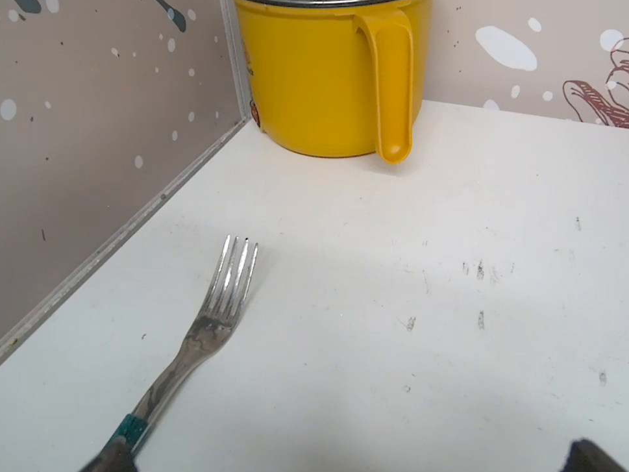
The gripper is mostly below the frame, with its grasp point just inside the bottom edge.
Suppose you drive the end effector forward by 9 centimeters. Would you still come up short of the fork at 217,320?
Yep.

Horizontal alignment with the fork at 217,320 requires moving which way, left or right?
The answer is left.

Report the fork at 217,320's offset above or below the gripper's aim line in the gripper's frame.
The up/down move of the end effector in its own frame that lines it up with the fork at 217,320 is 7.5 centimeters down.

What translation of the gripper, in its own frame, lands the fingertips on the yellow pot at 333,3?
It's 0.8 centimeters left, 7.3 centimeters up and 25.2 centimeters forward in the gripper's frame.

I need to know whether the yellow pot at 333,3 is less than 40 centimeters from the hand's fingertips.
Yep.

